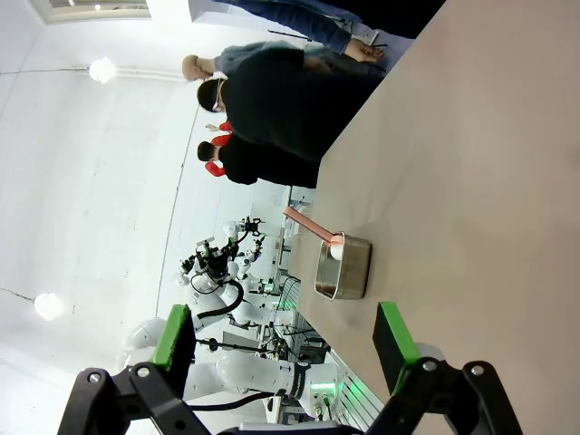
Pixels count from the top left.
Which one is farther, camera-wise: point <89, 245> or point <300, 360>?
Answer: point <89, 245>
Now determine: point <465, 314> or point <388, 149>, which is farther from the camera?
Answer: point <388, 149>
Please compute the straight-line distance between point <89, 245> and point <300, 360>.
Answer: approximately 138.8 in
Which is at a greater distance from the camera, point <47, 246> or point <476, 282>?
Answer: point <47, 246>
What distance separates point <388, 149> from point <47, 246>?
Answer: approximately 186.7 in
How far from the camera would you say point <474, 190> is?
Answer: approximately 12.2 in
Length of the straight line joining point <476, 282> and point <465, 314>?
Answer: approximately 1.3 in
